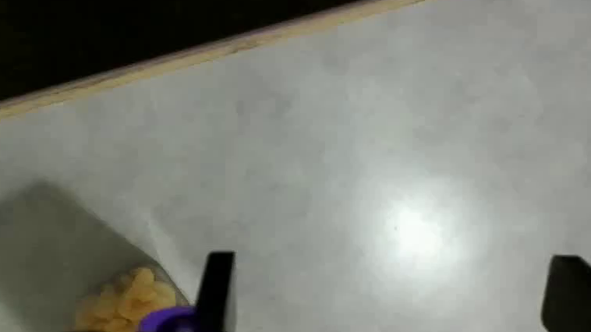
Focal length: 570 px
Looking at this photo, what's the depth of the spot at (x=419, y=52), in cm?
47

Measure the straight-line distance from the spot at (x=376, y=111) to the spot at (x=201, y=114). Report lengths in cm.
15

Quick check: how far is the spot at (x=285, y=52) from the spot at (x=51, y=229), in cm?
26

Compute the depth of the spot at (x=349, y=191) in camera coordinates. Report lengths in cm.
50

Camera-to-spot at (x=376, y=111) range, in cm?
49

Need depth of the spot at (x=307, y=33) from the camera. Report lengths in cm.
47

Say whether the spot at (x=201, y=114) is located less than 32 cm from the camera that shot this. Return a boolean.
False

